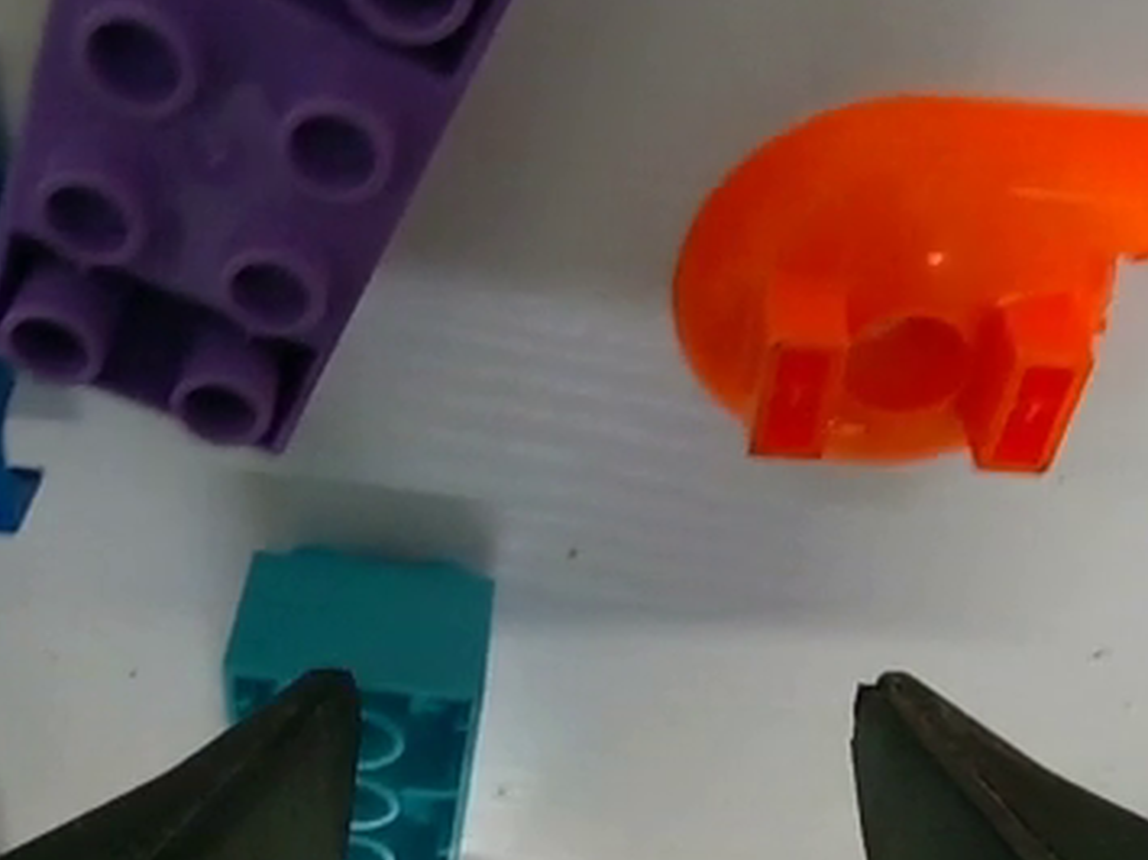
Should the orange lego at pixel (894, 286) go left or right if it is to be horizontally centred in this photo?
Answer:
Left.
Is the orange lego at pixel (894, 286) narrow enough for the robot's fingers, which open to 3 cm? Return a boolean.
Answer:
False
